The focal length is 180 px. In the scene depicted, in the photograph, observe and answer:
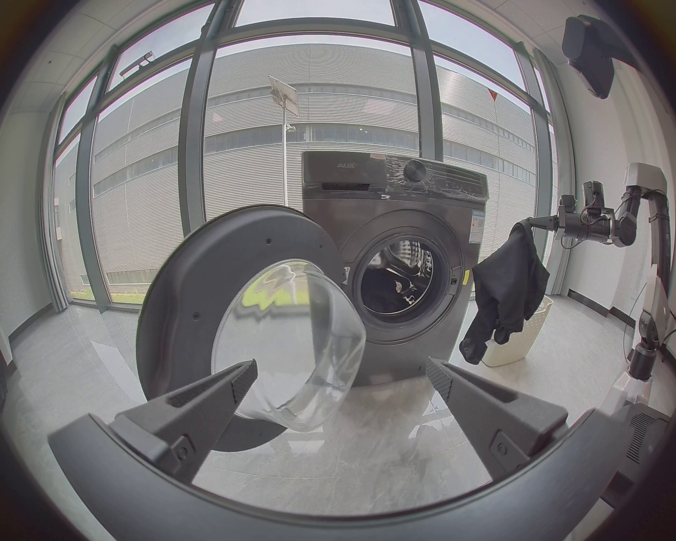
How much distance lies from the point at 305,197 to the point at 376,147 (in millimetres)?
837

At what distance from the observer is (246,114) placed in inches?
32.76

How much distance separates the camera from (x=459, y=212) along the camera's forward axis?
47.6 cm

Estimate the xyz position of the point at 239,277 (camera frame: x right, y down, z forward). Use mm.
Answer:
(-117, 9, 203)

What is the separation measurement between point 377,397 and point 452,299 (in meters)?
0.475

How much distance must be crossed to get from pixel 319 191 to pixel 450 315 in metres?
0.606

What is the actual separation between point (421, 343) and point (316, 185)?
2.110 ft

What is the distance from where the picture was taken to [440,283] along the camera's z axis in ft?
1.833

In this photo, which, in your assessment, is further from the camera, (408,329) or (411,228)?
(408,329)

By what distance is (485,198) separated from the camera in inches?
18.13

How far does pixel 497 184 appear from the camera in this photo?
3.504ft

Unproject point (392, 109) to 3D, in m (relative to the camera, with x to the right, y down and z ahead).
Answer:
(0.346, -1.014, 0.892)

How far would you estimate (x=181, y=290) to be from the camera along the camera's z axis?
14.4cm

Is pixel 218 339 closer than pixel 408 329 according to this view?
Yes

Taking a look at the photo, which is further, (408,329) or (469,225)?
(408,329)

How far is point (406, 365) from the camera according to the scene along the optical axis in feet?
2.144

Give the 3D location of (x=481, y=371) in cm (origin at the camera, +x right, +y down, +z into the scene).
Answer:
(69.3, 48.9, 66.7)

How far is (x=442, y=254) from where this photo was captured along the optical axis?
52.2 centimetres

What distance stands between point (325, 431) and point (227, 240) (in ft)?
2.187

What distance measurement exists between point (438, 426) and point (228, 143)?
1733mm

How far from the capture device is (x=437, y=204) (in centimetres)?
46.0

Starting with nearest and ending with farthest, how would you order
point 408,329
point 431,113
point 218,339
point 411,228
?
point 218,339, point 411,228, point 408,329, point 431,113

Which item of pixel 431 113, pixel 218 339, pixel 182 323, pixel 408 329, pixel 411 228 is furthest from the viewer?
pixel 431 113
